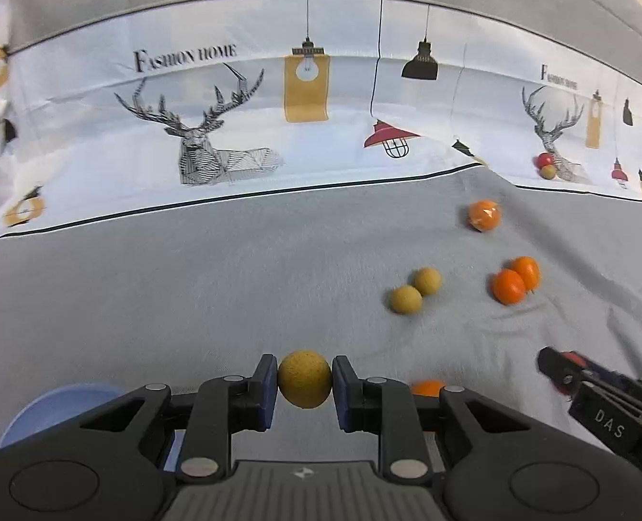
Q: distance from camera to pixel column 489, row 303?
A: About 33.3 centimeters from the camera.
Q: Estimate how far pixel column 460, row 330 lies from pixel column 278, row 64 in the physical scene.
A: Approximately 37.3 centimeters.
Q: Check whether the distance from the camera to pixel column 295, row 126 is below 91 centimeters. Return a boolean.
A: True
